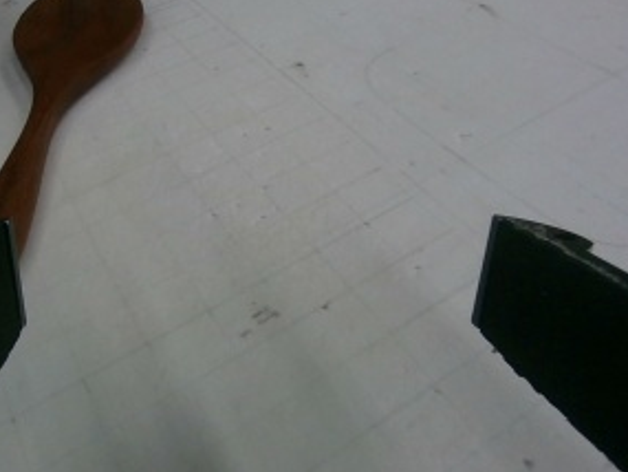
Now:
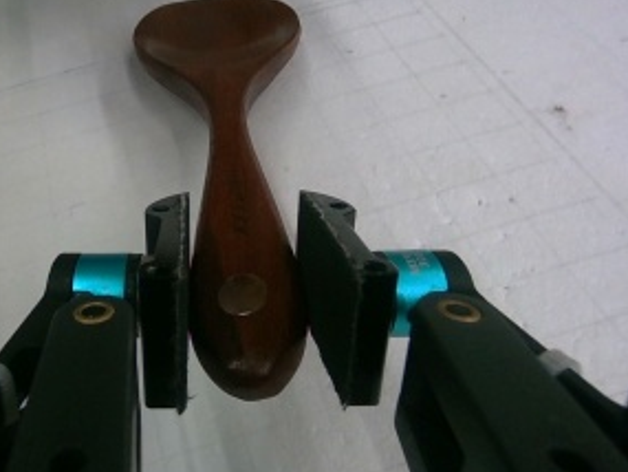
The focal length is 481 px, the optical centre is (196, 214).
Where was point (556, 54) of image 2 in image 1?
[297, 29]
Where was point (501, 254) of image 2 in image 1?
[260, 165]
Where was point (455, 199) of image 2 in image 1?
[226, 135]
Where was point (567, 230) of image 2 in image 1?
[306, 141]
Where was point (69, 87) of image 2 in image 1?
out of view
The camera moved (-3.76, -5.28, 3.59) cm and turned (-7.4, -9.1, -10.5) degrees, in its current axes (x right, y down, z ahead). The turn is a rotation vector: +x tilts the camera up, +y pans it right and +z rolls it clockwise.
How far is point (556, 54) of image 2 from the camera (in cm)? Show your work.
In image 1: (297, 29)
Lens distortion: small
With the camera's turn undone = (297, 29) rotated by (7.4, 9.1, 10.5) degrees = (432, -27)
Disparity in x = 432 - 556 = -124 px
Pixels from centre = 432 - 196 = 236 px
Depth = (focal length · move right - pixels from centre · move ahead) / disparity = (481 · (-3.76) - 236 · 3.59) / (-124) = (-1808.56 - 847.24) / (-124) = -2655.8 / (-124) = 21.4 cm
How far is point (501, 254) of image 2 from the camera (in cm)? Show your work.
In image 1: (260, 165)
Lens distortion: small
With the camera's turn undone = (260, 165) rotated by (7.4, 9.1, 10.5) degrees = (356, 119)
Disparity in x = 356 - 501 = -145 px
Pixels from centre = 356 - 196 = 160 px
Depth = (focal length · move right - pixels from centre · move ahead) / disparity = (481 · (-3.76) - 160 · 3.59) / (-145) = (-1808.56 - 574.4) / (-145) = -2382.96 / (-145) = 16.4 cm
